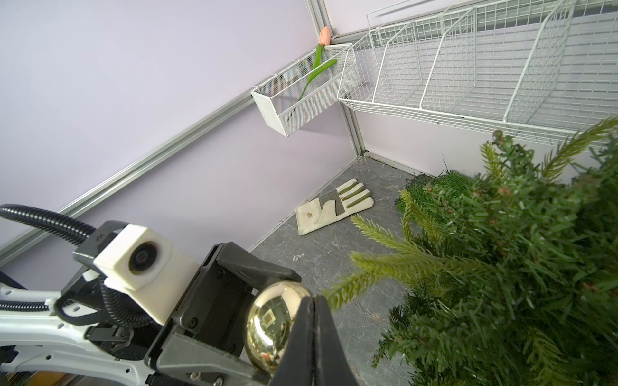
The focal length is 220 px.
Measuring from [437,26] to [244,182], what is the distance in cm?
59.2

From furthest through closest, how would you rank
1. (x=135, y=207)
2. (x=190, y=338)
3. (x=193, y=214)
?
1. (x=193, y=214)
2. (x=135, y=207)
3. (x=190, y=338)

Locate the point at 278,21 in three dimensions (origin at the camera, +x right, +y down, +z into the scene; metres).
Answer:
(-0.089, -0.428, 0.595)

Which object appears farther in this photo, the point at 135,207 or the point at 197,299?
the point at 135,207

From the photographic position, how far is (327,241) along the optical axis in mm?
638

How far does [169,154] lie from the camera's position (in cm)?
55.4

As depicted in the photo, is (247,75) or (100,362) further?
(247,75)

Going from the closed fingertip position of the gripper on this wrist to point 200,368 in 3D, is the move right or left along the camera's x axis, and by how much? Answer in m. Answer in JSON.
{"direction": "left", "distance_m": 0.074}

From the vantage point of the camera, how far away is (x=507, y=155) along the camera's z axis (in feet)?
0.438

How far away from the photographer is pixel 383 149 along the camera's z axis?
0.774 metres

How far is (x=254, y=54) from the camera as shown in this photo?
0.593 meters

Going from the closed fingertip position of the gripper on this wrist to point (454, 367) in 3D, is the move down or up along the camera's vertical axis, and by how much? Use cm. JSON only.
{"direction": "down", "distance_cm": 6.6}

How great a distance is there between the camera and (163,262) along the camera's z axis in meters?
0.158

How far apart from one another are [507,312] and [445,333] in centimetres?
4.6

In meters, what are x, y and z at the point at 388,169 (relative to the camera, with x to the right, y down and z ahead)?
(0.268, -0.058, 0.745)

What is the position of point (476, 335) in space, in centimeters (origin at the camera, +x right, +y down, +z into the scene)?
(9.2, 7.7, 12.0)

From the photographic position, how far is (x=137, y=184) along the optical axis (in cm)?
55.3

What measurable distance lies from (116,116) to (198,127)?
16.9 cm

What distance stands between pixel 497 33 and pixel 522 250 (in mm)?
367

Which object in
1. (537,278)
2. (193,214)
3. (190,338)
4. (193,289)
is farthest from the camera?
(193,214)

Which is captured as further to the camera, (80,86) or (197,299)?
(80,86)

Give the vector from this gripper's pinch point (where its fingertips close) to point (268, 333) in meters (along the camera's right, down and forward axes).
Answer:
(-0.027, 0.034, 0.040)

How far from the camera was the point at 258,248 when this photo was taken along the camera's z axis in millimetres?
726

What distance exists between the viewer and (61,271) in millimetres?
527

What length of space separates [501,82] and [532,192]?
38.4cm

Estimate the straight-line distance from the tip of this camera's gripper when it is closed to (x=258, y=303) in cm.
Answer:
6.6

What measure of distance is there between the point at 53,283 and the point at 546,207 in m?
0.877
